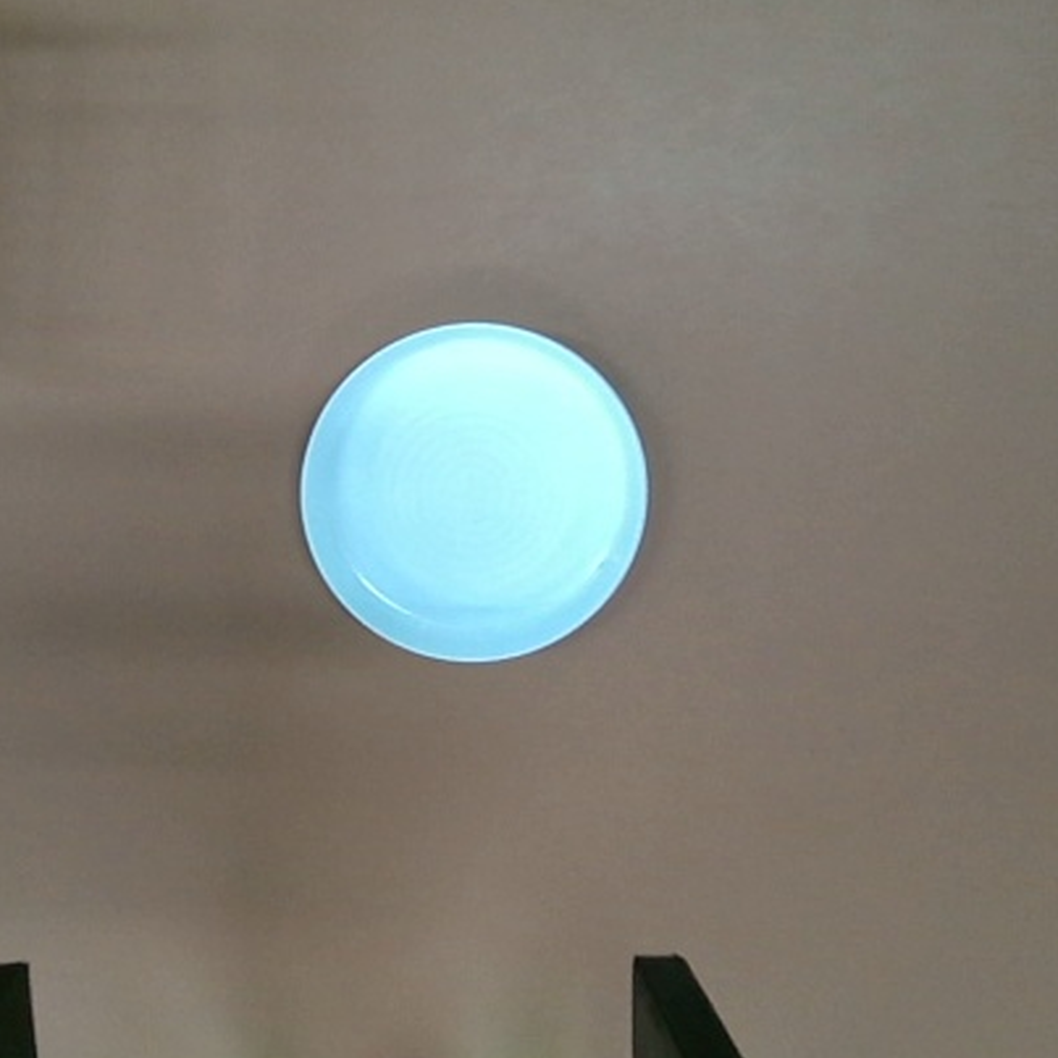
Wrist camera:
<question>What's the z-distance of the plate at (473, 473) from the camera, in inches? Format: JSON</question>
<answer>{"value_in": 21.9}</answer>
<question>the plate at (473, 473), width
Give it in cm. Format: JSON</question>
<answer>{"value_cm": 18.6}</answer>
